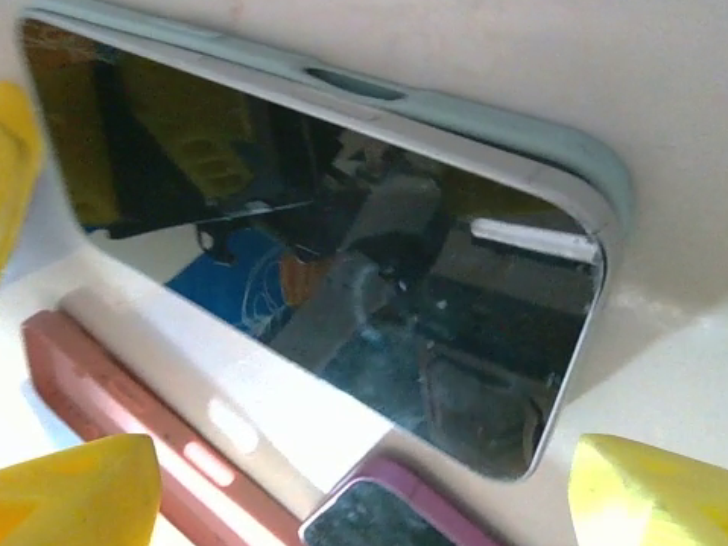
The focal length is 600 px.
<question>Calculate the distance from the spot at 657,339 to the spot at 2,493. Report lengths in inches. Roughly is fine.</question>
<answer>4 inches</answer>
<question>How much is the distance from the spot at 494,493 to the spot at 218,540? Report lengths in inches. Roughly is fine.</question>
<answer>7 inches</answer>
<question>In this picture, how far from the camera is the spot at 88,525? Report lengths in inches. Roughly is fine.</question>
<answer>3 inches</answer>
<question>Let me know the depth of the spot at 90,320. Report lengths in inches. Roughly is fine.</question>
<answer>9 inches</answer>
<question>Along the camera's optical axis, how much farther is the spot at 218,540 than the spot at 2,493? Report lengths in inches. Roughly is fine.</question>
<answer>8 inches</answer>
